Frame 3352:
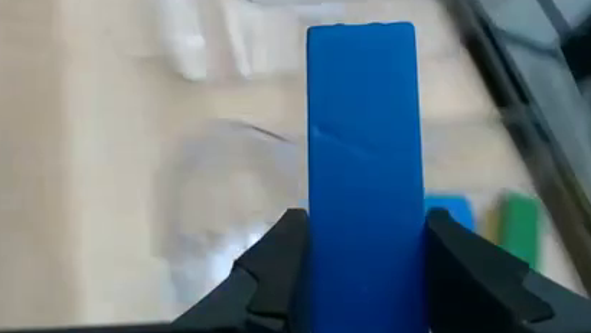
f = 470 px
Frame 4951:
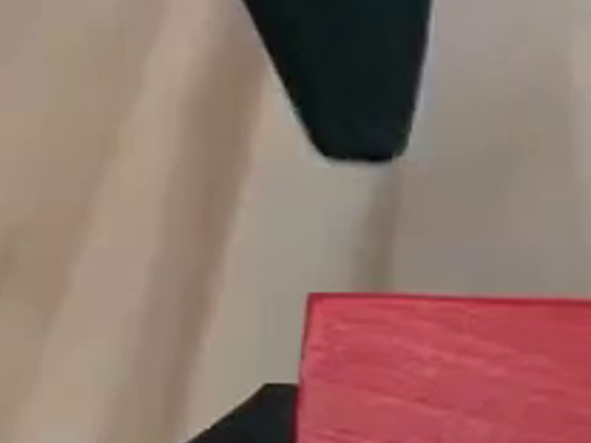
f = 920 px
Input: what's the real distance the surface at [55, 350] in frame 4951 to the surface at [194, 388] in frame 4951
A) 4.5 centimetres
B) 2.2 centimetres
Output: A) 4.5 centimetres
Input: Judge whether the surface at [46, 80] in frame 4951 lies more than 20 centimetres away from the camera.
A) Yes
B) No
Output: A) Yes
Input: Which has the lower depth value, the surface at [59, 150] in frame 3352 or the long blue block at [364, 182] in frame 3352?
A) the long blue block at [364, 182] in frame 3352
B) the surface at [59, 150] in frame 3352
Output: A) the long blue block at [364, 182] in frame 3352
